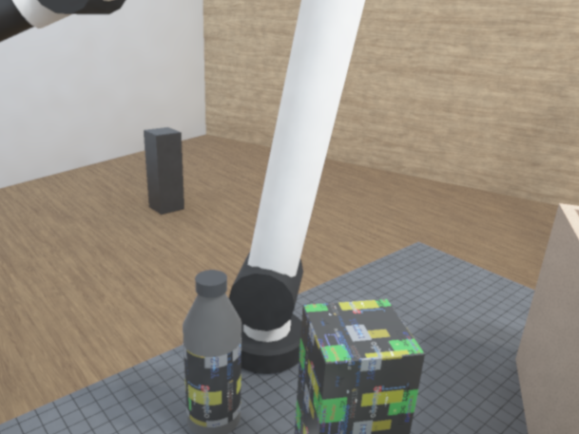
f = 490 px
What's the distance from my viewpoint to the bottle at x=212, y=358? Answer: about 0.460 m
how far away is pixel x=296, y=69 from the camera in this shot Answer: about 0.473 m
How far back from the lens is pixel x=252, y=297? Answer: about 0.557 m
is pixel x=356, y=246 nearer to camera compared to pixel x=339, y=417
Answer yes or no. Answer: no
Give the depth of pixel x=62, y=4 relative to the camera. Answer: about 0.519 m
